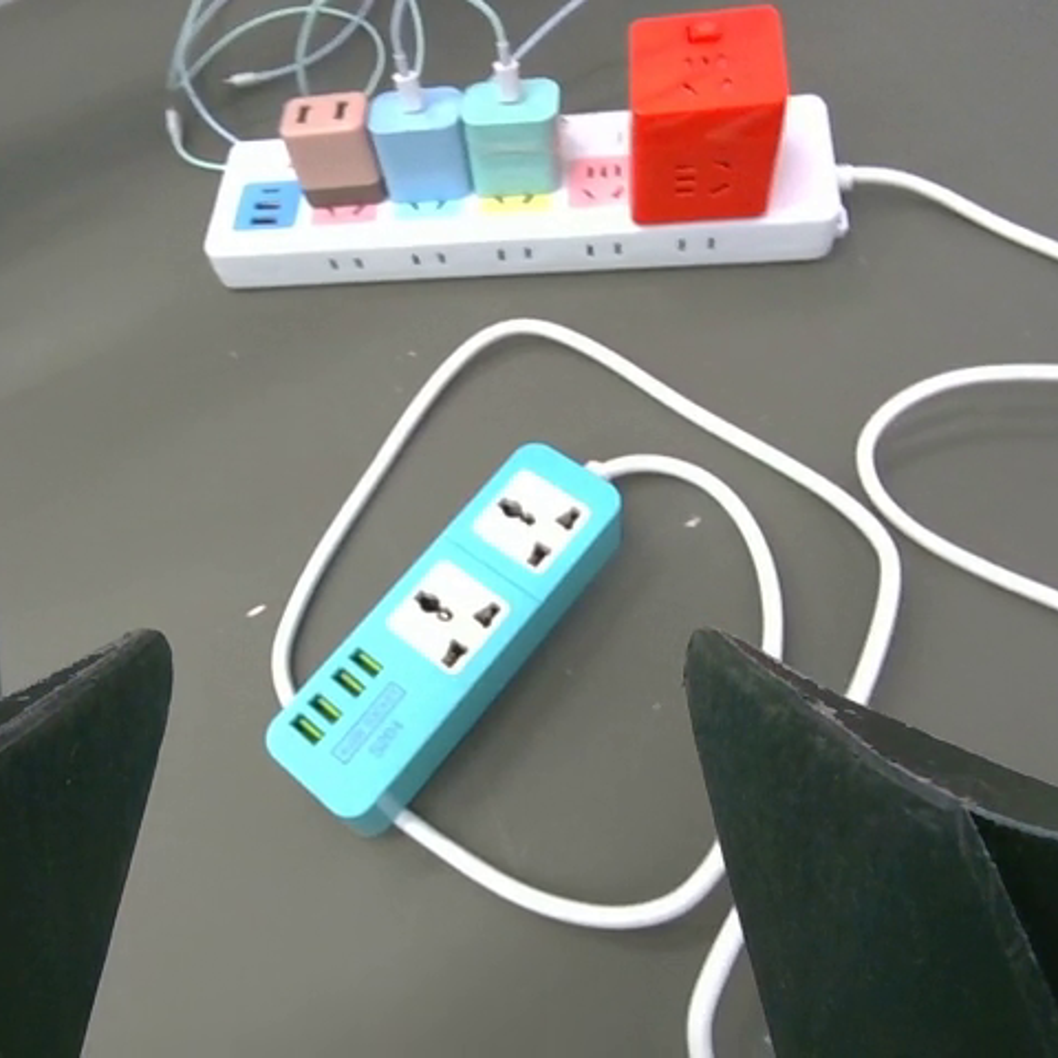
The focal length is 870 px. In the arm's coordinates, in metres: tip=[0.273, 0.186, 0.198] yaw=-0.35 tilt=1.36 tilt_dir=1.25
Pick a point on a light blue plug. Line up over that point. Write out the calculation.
Light blue plug: at (514, 137)
Where the gripper would land: (506, 829)
Error right in the picture ~ 0.017 m
Error up in the picture ~ 0.282 m
Picture right, in the arm's axes = (cos(yaw), sin(yaw)) = (cos(-0.35), sin(-0.35)) = (0.939, -0.343)
Picture up, in the arm's axes = (-sin(yaw), cos(yaw)) = (0.343, 0.939)
Move = error right * picture right + error up * picture up = 0.017 * (0.939, -0.343) + 0.282 * (0.343, 0.939) = (0.113, 0.259) m
Goal = tip + move = (0.273, 0.186) + (0.113, 0.259) = (0.386, 0.445) m
Distance to move = sqrt(0.113**2 + 0.259**2) = 0.283 m
Already lined up (within 0.02 m)? 0.283 >= 0.02, so no
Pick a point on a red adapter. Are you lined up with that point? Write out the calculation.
Red adapter: at (708, 82)
Where the gripper would land: (506, 829)
Error right in the picture ~ 0.096 m
Error up in the picture ~ 0.265 m
Picture right, in the arm's axes = (cos(yaw), sin(yaw)) = (cos(-0.35), sin(-0.35)) = (0.939, -0.343)
Picture up, in the arm's axes = (-sin(yaw), cos(yaw)) = (0.343, 0.939)
Move = error right * picture right + error up * picture up = 0.096 * (0.939, -0.343) + 0.265 * (0.343, 0.939) = (0.181, 0.216) m
Goal = tip + move = (0.273, 0.186) + (0.181, 0.216) = (0.454, 0.402) m
Distance to move = sqrt(0.181**2 + 0.216**2) = 0.282 m
Lined up (within 0.02 m)? 0.282 >= 0.02, so no
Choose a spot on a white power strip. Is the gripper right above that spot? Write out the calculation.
White power strip: at (267, 241)
Where the gripper would land: (506, 829)
Error right in the picture ~ -0.107 m
Error up in the picture ~ 0.277 m
Picture right, in the arm's axes = (cos(yaw), sin(yaw)) = (cos(-0.35), sin(-0.35)) = (0.939, -0.343)
Picture up, in the arm's axes = (-sin(yaw), cos(yaw)) = (0.343, 0.939)
Move = error right * picture right + error up * picture up = -0.107 * (0.939, -0.343) + 0.277 * (0.343, 0.939) = (-0.005, 0.297) m
Goal = tip + move = (0.273, 0.186) + (-0.005, 0.297) = (0.268, 0.483) m
Distance to move = sqrt((-0.005)**2 + 0.297**2) = 0.297 m
Lined up (within 0.02 m)? 0.297 >= 0.02, so no
